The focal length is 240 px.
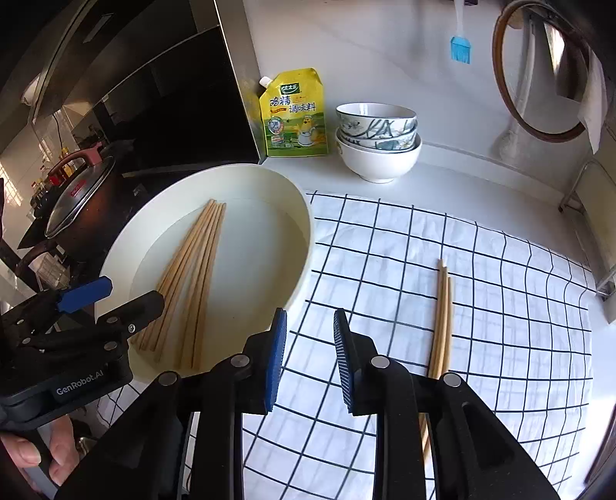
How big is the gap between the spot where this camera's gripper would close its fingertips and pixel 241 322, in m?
0.121

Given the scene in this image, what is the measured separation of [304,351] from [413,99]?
0.411m

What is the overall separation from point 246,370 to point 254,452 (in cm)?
17.7

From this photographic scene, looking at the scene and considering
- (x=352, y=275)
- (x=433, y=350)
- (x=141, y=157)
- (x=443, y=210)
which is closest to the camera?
(x=433, y=350)

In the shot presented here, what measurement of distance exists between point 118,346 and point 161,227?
302mm

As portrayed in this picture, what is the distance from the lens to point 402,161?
0.287 metres

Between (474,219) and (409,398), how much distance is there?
34.5cm

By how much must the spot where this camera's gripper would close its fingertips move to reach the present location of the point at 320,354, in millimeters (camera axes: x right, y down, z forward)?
(11, 55, 91)

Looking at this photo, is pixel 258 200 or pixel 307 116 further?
pixel 307 116

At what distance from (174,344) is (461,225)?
373 mm

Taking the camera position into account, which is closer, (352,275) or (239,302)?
(239,302)

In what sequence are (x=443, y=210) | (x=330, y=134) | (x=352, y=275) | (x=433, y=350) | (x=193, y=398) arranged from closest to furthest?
(x=193, y=398), (x=433, y=350), (x=352, y=275), (x=443, y=210), (x=330, y=134)

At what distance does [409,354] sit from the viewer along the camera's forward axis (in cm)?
20.7

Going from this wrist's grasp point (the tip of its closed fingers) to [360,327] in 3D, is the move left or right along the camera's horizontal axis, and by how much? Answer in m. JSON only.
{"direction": "right", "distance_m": 0.052}

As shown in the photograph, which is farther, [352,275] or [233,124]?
[233,124]

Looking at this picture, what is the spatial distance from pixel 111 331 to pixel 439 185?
44.4cm

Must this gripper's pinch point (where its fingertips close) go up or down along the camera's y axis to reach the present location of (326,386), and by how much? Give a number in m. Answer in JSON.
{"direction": "down", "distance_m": 0.081}

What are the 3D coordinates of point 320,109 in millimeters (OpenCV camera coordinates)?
(21, -272, 360)

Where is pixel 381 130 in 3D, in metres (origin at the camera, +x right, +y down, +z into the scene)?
(0.091, -0.165, 0.255)

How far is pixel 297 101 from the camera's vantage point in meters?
0.361

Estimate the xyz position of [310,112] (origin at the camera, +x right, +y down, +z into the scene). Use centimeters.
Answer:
(0.4, -27.0, 36.6)

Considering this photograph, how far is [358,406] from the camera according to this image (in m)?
0.065

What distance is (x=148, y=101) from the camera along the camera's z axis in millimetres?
338

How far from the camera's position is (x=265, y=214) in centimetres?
30.7

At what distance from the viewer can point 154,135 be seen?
42.2cm

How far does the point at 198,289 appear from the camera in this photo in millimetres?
249

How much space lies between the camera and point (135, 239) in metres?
0.282
